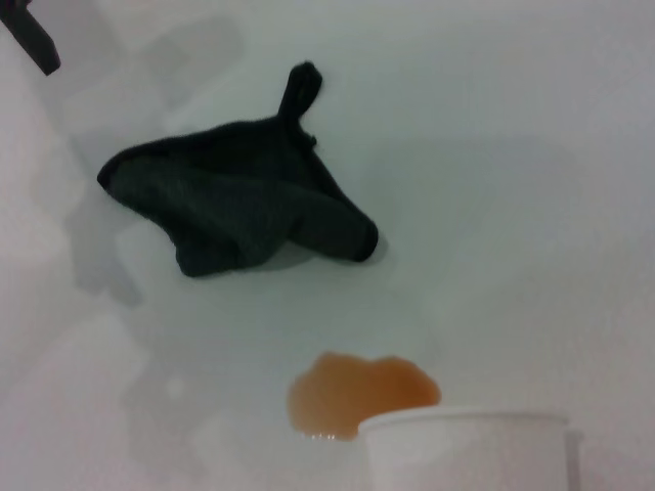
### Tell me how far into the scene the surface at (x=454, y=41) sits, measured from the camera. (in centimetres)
Somewhere near 37.2 centimetres.

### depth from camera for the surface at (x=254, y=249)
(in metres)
Estimated at 0.288 metres.

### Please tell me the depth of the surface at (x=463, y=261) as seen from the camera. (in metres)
Roughly 0.298 metres.

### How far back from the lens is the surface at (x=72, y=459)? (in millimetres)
281 millimetres, roughly.

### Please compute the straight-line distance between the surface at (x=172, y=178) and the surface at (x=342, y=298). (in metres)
It's about 0.104 metres.

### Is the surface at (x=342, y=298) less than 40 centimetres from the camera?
Yes

